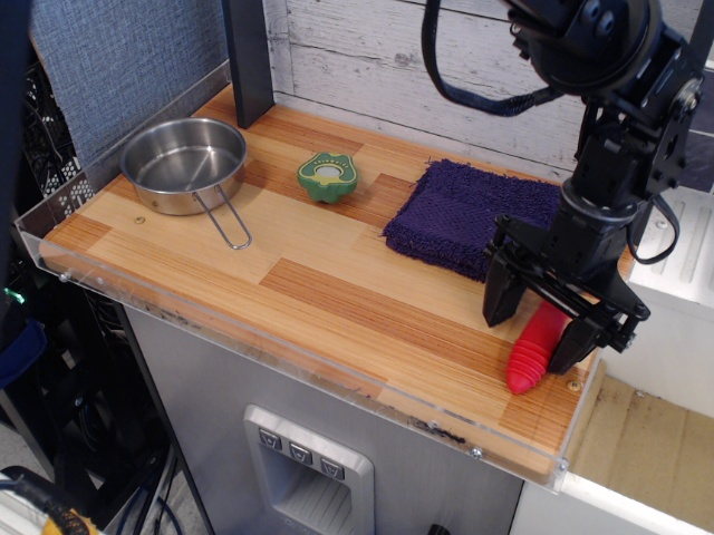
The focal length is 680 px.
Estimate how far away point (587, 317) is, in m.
0.375
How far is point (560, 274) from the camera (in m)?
0.379
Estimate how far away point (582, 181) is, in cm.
35.2
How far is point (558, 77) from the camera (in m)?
0.263
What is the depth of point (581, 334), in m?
0.379
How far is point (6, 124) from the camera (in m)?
0.124
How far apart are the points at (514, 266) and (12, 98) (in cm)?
32.6
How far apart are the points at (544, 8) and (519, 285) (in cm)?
23.7
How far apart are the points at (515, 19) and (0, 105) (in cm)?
18.1
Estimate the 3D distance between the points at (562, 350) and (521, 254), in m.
0.062
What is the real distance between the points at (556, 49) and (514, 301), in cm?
22.6
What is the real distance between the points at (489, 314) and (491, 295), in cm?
1.5
